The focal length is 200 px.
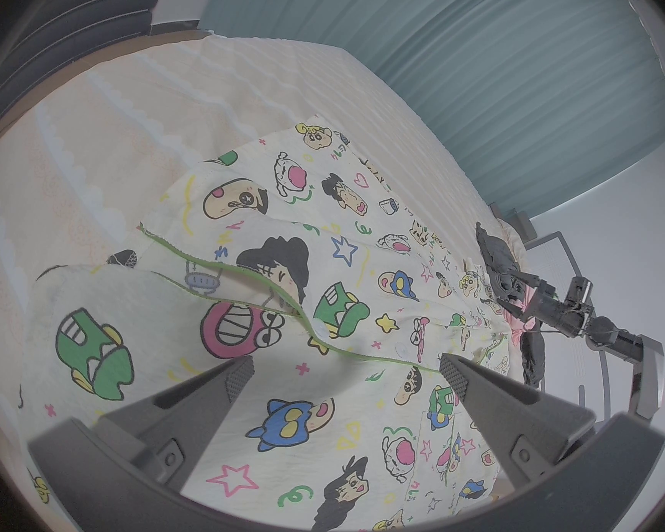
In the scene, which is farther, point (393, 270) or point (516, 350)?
point (516, 350)

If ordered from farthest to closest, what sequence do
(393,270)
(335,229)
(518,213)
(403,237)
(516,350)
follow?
(518,213) > (516,350) > (403,237) > (393,270) > (335,229)

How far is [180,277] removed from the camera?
95 millimetres

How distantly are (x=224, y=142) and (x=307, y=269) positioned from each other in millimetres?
140

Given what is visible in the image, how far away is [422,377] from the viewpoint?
177 millimetres

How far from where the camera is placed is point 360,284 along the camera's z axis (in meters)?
0.174

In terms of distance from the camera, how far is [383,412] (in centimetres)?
13.8

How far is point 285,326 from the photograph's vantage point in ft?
0.400

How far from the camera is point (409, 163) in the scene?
0.393m

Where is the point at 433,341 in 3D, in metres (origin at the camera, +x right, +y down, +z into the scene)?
(0.116, 0.089, 0.205)

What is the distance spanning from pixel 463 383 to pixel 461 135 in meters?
1.642

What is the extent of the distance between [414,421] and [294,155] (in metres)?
0.289

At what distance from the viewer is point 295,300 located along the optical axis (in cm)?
12.4

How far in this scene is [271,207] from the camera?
0.148 m

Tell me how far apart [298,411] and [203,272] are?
101 mm

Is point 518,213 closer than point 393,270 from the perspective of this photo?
No

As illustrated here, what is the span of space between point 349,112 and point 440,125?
123.5 cm

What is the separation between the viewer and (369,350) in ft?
0.498

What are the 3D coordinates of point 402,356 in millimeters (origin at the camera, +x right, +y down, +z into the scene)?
(64, 85, 168)

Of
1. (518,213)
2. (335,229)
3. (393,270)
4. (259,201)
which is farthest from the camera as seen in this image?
(518,213)

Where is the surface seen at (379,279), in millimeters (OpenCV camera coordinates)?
(45, 13, 190)

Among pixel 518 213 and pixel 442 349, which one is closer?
pixel 442 349

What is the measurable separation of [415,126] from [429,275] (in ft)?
2.428
